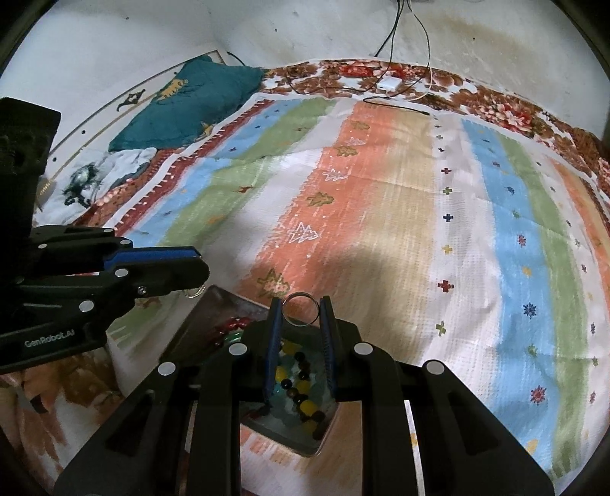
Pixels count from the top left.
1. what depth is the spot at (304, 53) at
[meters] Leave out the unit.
0.805
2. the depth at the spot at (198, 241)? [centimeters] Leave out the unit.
31.9
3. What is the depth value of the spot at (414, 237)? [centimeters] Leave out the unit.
27.8
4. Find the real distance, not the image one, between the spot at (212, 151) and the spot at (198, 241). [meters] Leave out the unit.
0.312
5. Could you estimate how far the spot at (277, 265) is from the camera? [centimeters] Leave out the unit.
27.9
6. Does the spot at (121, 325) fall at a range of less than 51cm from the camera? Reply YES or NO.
YES
